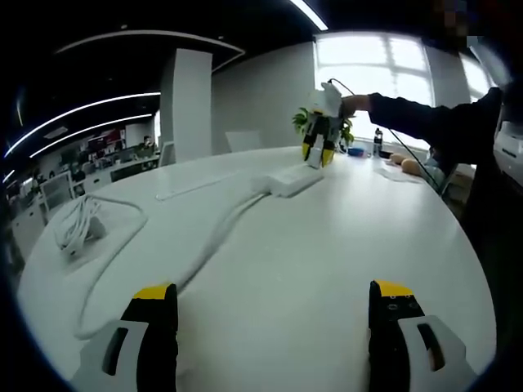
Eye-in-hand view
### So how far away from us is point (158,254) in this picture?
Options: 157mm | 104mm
157mm

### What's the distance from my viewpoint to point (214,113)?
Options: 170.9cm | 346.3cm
346.3cm

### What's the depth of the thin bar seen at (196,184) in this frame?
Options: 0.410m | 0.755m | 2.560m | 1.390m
0.410m

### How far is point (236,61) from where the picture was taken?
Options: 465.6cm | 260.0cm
260.0cm

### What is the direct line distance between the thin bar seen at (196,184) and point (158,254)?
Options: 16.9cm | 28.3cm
28.3cm

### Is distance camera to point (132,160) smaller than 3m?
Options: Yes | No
Yes

